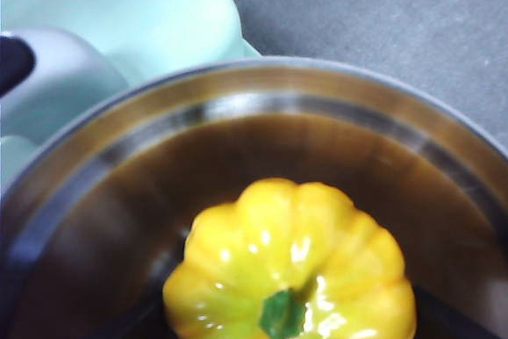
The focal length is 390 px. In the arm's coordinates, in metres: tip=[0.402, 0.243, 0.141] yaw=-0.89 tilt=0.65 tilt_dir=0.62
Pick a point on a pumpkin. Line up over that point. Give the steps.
Pumpkin: at (289, 296)
Spot straight below the gripper: (290, 302)
Error right in the picture ≈ -0.002 m
Error up in the picture ≈ 0.000 m
Picture right, in the arm's axes = (cos(yaw), sin(yaw)) = (cos(-0.89), sin(-0.89)) = (0.629, -0.777)
Picture up, in the arm's axes = (-sin(yaw), cos(yaw)) = (0.777, 0.629)
Move = error right · picture right + error up · picture up = -0.002 · (0.629, -0.777) + 0.000 · (0.777, 0.629) = (-0.001, 0.002) m
Goal = tip + move = (0.402, 0.243) + (-0.001, 0.002) = (0.401, 0.245) m
Distance to move = √((-0.001)² + 0.002²) = 0.002 m
Lined up to begin with (within 0.02 m)? 0.002 < 0.02, so yes
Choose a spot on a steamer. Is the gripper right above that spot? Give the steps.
Steamer: at (104, 210)
Spot straight below the gripper: (290, 302)
Error right in the picture ≈ -0.054 m
Error up in the picture ≈ 0.024 m
Picture right, in the arm's axes = (cos(yaw), sin(yaw)) = (cos(-0.89), sin(-0.89)) = (0.629, -0.777)
Picture up, in the arm's axes = (-sin(yaw), cos(yaw)) = (0.777, 0.629)
Move = error right · picture right + error up · picture up = -0.054 · (0.629, -0.777) + 0.024 · (0.777, 0.629) = (-0.015, 0.057) m
Goal = tip + move = (0.402, 0.243) + (-0.015, 0.057) = (0.387, 0.300) m
Distance to move = √((-0.015)² + 0.057²) = 0.059 m
Lined up (within 0.02 m)? 0.059 ≥ 0.02, so no
